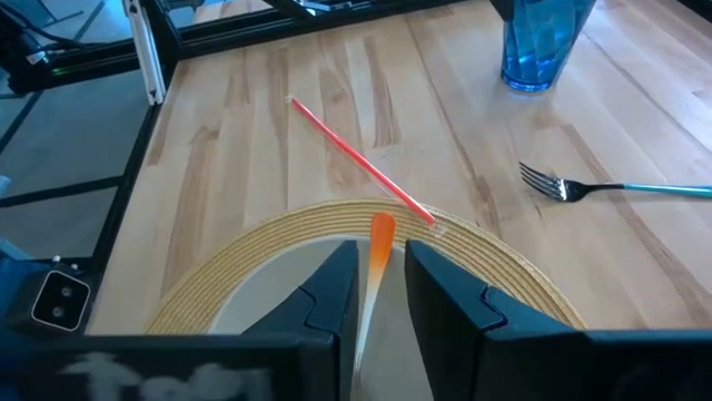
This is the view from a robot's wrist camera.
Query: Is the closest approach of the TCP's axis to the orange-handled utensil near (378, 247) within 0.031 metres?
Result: no
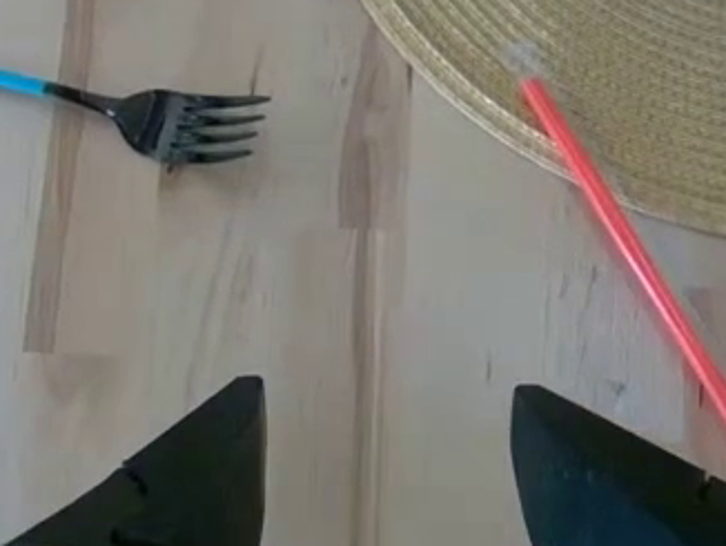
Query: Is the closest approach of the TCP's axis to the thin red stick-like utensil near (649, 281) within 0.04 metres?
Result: no
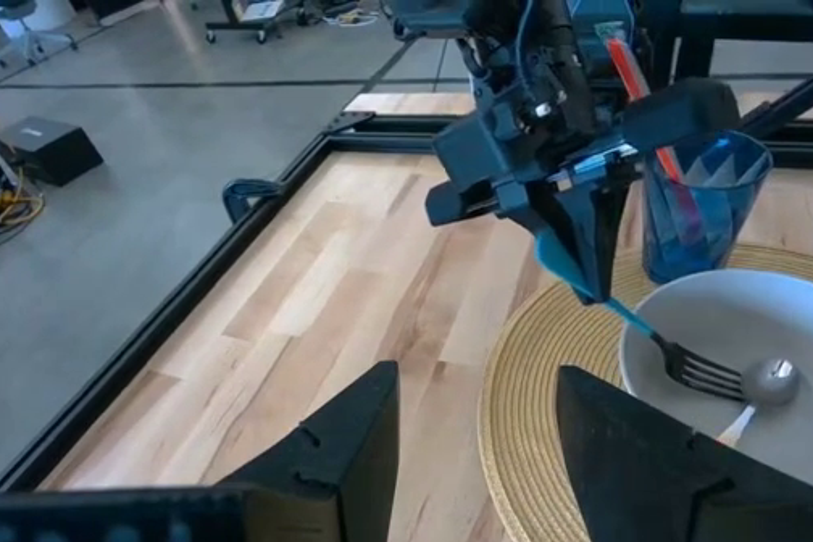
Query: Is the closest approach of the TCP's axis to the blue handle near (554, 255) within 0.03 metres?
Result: no
